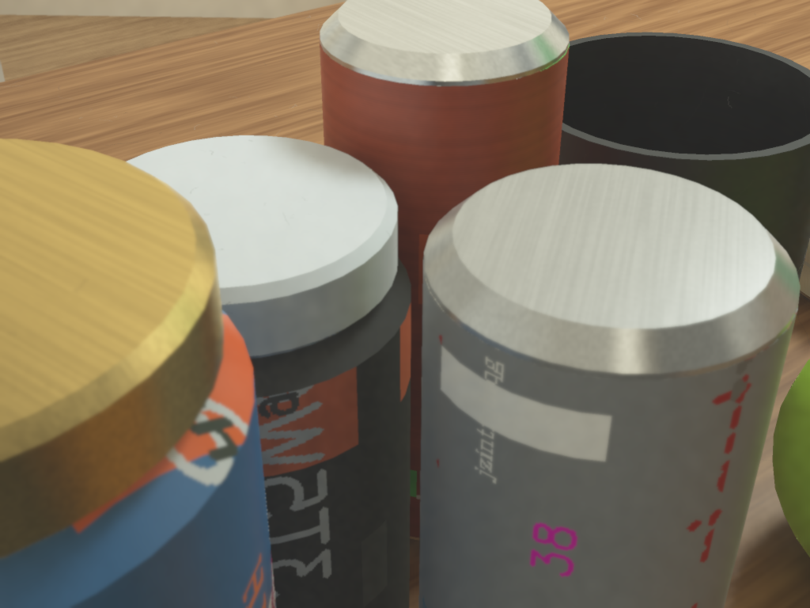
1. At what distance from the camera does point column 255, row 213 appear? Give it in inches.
7.9 in
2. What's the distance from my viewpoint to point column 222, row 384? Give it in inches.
5.1 in
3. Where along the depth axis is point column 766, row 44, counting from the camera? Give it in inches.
22.9 in
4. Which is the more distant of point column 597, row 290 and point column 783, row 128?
point column 783, row 128
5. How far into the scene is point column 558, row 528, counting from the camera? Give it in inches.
6.0 in
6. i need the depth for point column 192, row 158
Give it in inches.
8.6 in
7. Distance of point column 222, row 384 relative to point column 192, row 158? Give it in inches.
3.9 in
